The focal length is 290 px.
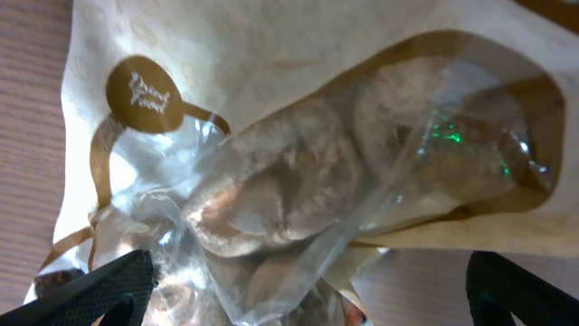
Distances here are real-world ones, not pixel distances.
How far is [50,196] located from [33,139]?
0.03 m

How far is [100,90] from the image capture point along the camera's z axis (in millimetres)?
84

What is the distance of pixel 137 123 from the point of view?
88 mm

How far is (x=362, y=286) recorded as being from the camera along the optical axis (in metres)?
0.13

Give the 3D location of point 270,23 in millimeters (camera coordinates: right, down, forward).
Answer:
(-6, -35, 74)

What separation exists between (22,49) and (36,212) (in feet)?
0.22

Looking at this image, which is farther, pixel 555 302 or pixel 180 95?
pixel 180 95

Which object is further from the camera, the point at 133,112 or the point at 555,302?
the point at 133,112

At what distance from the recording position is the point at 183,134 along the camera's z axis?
0.09m

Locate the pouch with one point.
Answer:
(298, 181)

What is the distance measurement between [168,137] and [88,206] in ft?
0.14

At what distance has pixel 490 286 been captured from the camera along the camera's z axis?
80 mm

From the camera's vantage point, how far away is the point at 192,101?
0.274 ft

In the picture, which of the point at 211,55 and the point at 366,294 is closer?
the point at 211,55

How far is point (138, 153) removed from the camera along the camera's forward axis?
9.1 centimetres

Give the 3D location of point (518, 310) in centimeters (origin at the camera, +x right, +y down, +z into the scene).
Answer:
(5.5, 3.5, 7.0)

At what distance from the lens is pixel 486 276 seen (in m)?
0.08

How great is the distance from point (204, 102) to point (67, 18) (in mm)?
43
